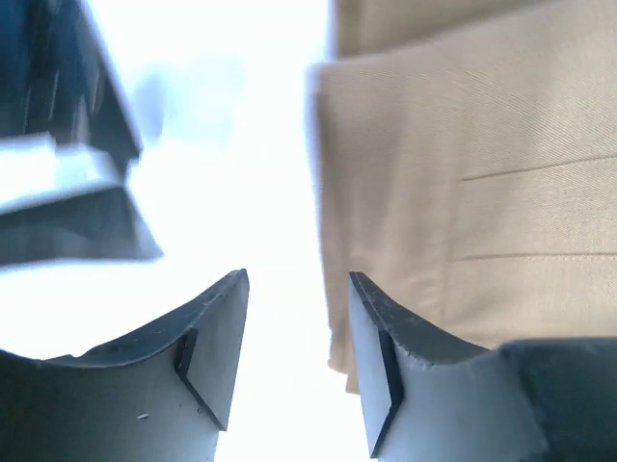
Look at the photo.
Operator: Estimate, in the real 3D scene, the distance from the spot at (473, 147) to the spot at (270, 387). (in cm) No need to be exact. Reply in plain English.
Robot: A straight line from the spot at (473, 147) to the spot at (270, 387) would be 20 cm long.
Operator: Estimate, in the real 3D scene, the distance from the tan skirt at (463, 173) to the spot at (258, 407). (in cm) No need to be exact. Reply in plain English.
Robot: A straight line from the tan skirt at (463, 173) to the spot at (258, 407) would be 21 cm long.
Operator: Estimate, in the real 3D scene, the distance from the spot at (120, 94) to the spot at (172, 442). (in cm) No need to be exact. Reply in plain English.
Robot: A straight line from the spot at (120, 94) to the spot at (172, 442) would be 16 cm long.
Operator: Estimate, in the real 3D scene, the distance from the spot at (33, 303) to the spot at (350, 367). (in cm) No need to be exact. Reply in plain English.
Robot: A straight line from the spot at (33, 303) to the spot at (350, 367) would be 25 cm long.
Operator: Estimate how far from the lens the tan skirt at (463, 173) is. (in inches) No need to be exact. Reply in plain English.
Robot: Along the camera's viewing axis, the tan skirt at (463, 173) is 8 in out.
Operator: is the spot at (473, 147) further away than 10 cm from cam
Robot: yes
